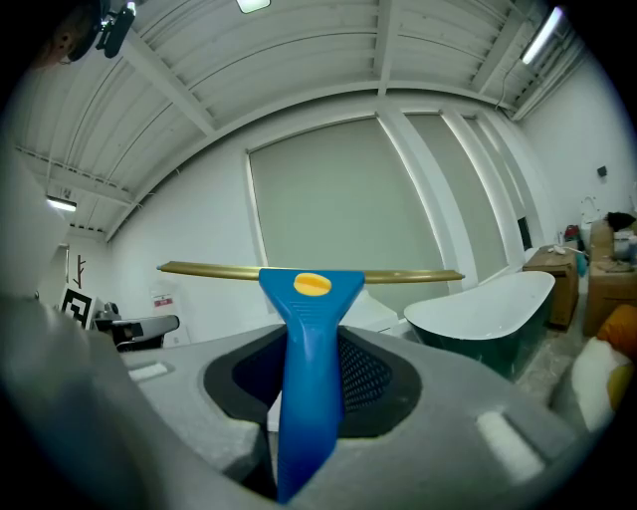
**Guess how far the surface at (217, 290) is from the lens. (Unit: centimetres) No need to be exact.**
116

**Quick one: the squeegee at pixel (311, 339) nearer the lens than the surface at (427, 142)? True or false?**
True.

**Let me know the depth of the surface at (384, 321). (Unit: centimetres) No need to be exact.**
56

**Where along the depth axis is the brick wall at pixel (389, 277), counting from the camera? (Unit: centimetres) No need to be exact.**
Not visible.

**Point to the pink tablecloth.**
Not in view.

